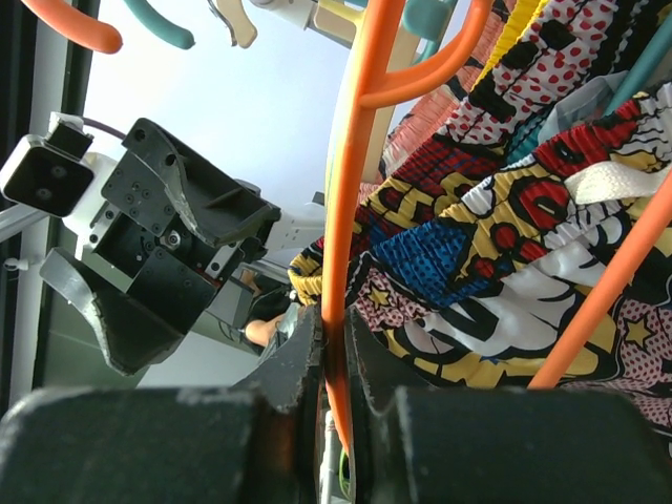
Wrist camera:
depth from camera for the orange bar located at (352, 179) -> 10.9 centimeters
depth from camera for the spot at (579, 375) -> 18.9 centimeters
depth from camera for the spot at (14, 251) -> 258.1 centimeters
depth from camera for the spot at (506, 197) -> 14.9 centimeters
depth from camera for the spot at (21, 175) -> 24.7 centimeters
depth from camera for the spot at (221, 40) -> 75.1 centimeters
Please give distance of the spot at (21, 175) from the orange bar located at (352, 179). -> 24.2 centimeters
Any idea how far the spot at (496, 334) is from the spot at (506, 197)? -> 6.3 centimeters
